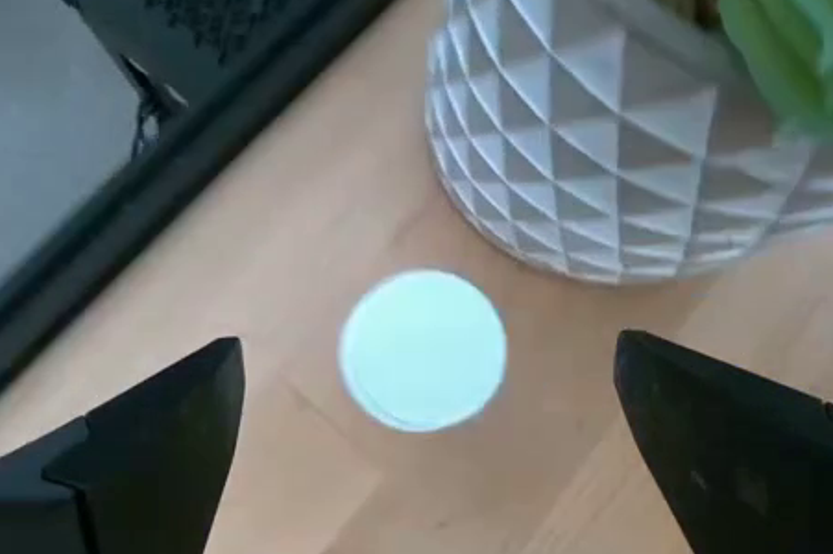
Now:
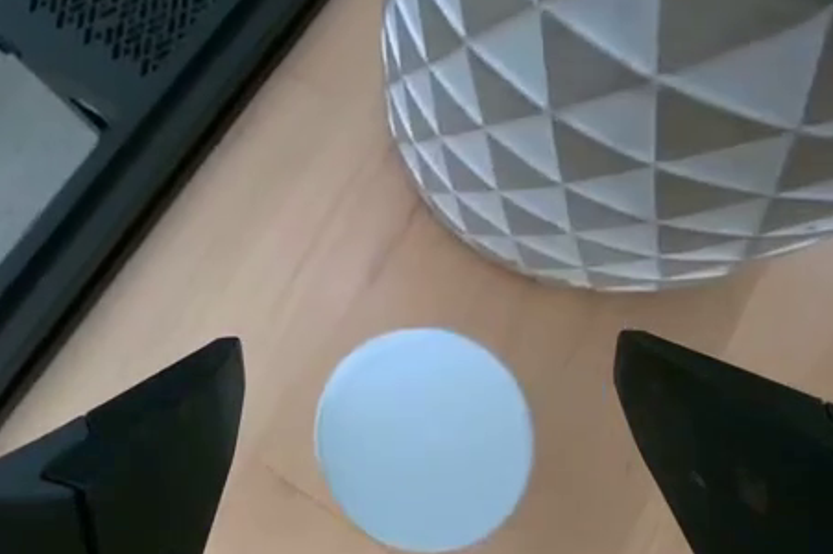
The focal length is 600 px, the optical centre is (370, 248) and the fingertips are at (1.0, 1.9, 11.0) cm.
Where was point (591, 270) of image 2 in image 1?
[570, 255]
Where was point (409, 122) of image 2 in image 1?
[443, 120]
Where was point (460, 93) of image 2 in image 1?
[487, 102]
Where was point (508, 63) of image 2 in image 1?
[524, 87]
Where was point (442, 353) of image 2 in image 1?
[446, 293]
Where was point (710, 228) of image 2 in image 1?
[656, 227]
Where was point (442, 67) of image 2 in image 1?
[476, 82]
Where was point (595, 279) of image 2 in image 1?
[572, 264]
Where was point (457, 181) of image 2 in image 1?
[474, 172]
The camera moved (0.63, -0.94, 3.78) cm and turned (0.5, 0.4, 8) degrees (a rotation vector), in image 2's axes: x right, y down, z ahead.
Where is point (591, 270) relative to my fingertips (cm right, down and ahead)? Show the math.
In image 1: (570, 255)
Lens distortion: small
Without the rotation = (570, 255) rotated by (-0.5, -0.4, -8) degrees = (565, 233)
Shift in y = 233 - 270 = -37 px
Pixels from centre = 233 - 248 = -15 px
Depth = (focal length * move down - pixels from centre * move ahead) / shift = (600 * (-0.94) - (-15) * 3.78) / (-37) = (-564 - (-56.7)) / (-37) = -507.3 / (-37) = 13.7 cm
Right of the camera = (x - centre x) * depth / focal length = (591 - 370) * 13.7 / 600 = 5.0 cm
Down from the camera = (y - centre y) * depth / focal length = (270 - 248) * 13.7 / 600 = 0.5 cm
Offset = (right, down, depth) - fingertips = (5.0, 0.5, 13.7) - (1.0, 1.9, 11.0) = (4.0, -1.4, 2.7) cm
Between the fingers? no
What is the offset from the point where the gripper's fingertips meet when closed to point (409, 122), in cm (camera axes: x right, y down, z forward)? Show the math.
In image 1: (443, 120)
Lens distortion: small
Without the rotation = (443, 120) rotated by (-0.5, -0.4, -8) degrees = (421, 117)
Shift in x = 421 - 409 = 12 px
Pixels from centre = 421 - 370 = 51 px
Depth = (focal length * move right - pixels from centre * move ahead) / shift = (600 * 0.63 - 51 * 3.78) / 12 = (378 - 192.78) / 12 = 185.22 / 12 = 15.4 cm
Right of the camera = (x - centre x) * depth / focal length = (409 - 370) * 15.4 / 600 = 1.0 cm
Down from the camera = (y - centre y) * depth / focal length = (122 - 248) * 15.4 / 600 = -3.2 cm
Offset = (right, down, depth) - fingertips = (1.0, -3.2, 15.4) - (1.0, 1.9, 11.0) = (0.0, -5.1, 4.4) cm
Between the fingers? no
